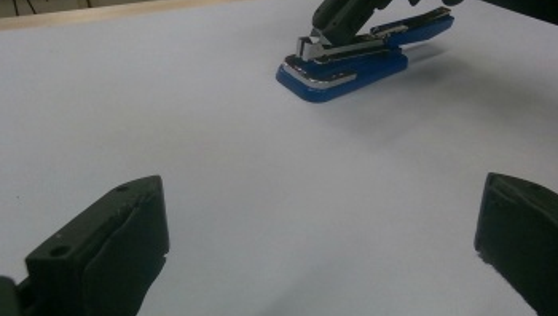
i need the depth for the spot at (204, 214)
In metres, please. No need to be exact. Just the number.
0.19

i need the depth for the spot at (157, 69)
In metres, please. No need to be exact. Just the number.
0.30

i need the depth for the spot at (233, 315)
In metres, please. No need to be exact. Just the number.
0.15

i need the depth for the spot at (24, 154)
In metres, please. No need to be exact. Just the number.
0.21

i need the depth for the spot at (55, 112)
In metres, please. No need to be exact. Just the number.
0.24

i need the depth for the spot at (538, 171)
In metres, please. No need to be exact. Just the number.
0.24

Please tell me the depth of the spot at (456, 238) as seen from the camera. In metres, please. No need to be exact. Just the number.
0.19

